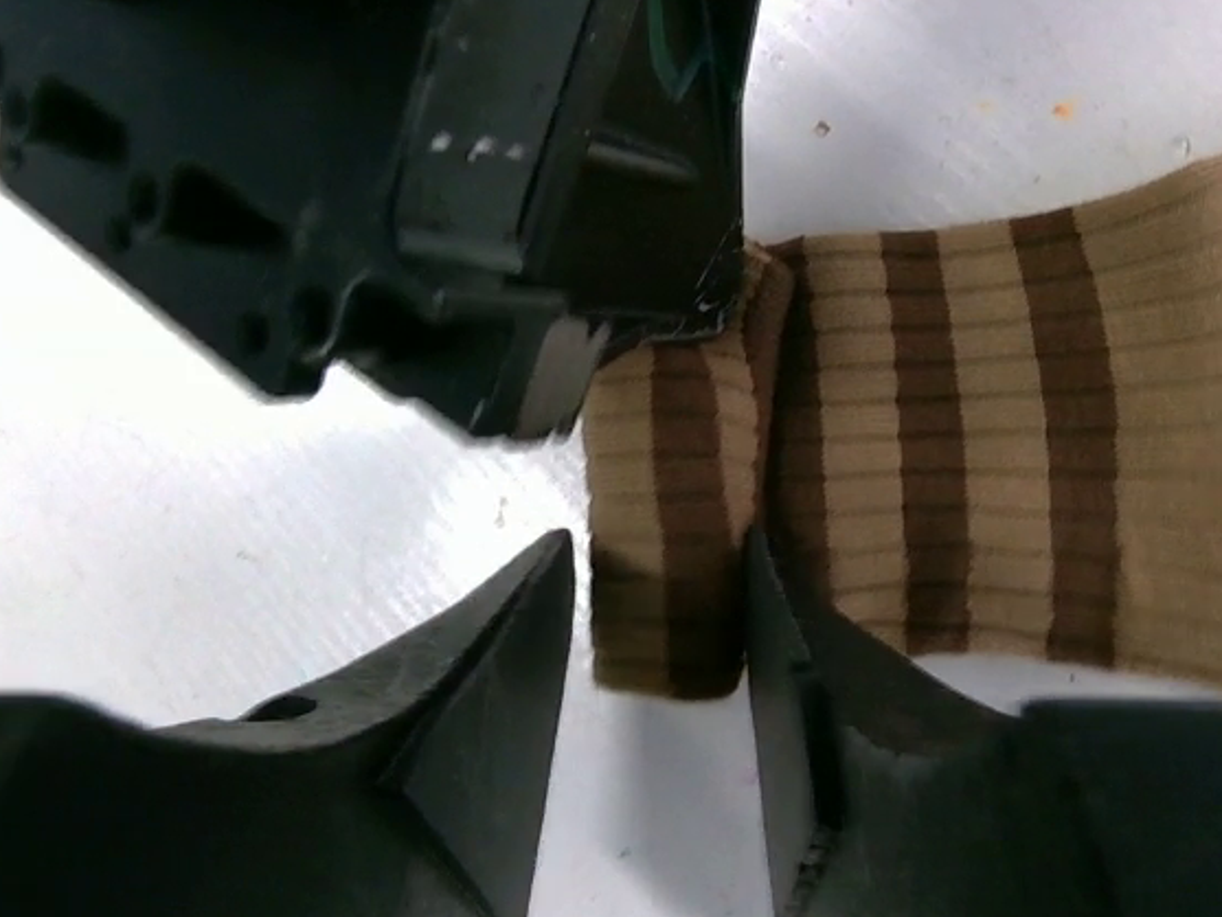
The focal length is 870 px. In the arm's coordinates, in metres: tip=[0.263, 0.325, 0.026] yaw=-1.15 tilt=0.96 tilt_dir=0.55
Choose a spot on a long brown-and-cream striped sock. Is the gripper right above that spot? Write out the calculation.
Long brown-and-cream striped sock: pixel (1071, 433)
Going straight down, the gripper lands at: (656, 556)
Gap right in the picture ≈ 0.071 m
Gap up in the picture ≈ 0.021 m
Picture right, in the arm's axes = (cos(yaw), sin(yaw)) = (cos(-1.15), sin(-1.15)) = (0.408, -0.913)
Picture up, in the arm's axes = (-sin(yaw), cos(yaw)) = (0.913, 0.408)
Move = gap right * picture right + gap up * picture up = 0.071 * (0.408, -0.913) + 0.021 * (0.913, 0.408) = (0.048, -0.056) m
New position = tip + move = (0.263, 0.325) + (0.048, -0.056) = (0.311, 0.269) m
Length of the move = sqrt(0.048^2 + (-0.056)^2) = 0.074 m
Lined up (within 0.02 m)? 0.074 >= 0.02, so no
